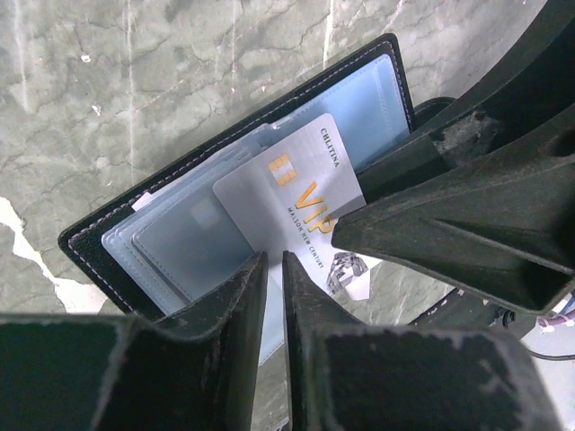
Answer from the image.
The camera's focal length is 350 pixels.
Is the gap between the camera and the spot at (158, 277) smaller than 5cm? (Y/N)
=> N
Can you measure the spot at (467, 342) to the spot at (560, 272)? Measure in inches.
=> 4.5in
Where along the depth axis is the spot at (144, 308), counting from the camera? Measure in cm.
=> 13.7cm
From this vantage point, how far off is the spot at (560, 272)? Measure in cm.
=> 11.9cm
